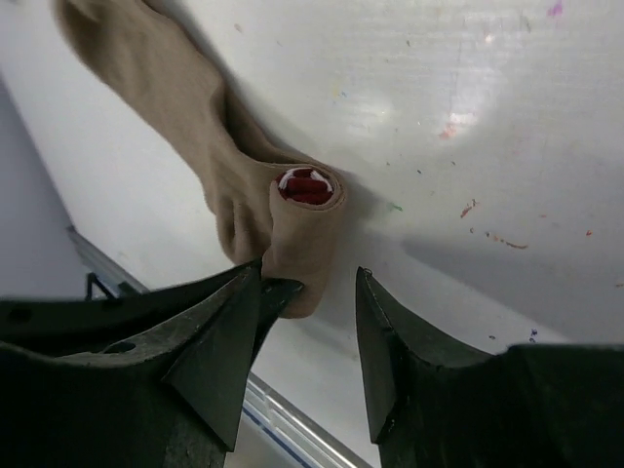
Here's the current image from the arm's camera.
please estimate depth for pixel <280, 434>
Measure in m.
0.371
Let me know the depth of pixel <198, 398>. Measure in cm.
7.9
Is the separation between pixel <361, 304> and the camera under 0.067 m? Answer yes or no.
no
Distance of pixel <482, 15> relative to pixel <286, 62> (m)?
0.080
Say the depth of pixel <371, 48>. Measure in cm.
12.8
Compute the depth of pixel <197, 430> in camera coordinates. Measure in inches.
3.1
